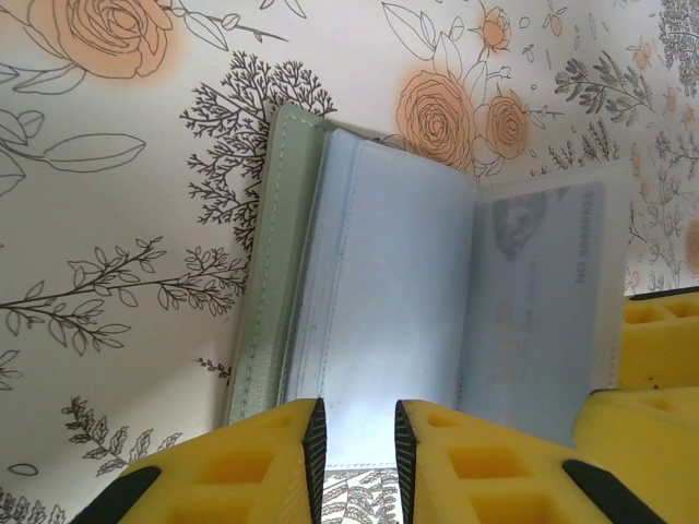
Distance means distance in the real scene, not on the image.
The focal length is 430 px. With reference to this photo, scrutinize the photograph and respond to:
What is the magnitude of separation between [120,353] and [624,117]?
0.270 m

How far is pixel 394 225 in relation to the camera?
0.423 feet

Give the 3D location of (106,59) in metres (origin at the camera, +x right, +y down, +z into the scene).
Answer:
(-0.057, -0.047, 0.097)

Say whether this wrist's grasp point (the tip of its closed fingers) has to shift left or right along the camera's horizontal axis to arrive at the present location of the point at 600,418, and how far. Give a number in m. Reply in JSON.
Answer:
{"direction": "right", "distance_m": 0.053}

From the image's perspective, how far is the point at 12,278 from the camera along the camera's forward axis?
0.088 meters

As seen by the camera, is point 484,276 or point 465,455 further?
point 484,276

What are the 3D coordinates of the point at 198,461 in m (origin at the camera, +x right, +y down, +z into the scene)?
(-0.025, 0.032, 0.067)

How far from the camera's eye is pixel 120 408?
9.9 cm

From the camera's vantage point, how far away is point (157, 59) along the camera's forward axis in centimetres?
10.3

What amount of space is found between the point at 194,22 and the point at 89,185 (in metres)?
0.049

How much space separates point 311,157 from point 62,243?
6.7 centimetres

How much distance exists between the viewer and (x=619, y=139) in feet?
0.773

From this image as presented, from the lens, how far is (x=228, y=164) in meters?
0.113

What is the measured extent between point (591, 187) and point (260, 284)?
9.2 cm

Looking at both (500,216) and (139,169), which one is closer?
(139,169)

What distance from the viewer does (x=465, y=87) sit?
164 millimetres

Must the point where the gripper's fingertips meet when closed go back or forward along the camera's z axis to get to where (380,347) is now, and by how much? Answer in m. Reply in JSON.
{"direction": "forward", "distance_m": 0.034}

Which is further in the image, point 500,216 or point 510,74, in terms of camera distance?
point 510,74

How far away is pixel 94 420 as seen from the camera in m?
0.096

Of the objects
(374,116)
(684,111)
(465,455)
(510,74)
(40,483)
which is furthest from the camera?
(684,111)

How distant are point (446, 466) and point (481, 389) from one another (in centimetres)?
8.0

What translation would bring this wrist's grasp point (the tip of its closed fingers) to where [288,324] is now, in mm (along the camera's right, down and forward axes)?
(-20, -16, 29)

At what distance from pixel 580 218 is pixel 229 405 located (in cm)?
10.5

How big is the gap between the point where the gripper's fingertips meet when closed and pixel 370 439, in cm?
4.0

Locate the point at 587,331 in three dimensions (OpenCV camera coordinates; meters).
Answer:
(0.061, 0.018, 0.111)

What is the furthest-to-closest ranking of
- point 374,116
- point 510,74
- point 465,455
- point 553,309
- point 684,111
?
point 684,111 → point 510,74 → point 374,116 → point 553,309 → point 465,455

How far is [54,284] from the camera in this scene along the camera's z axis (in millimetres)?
92
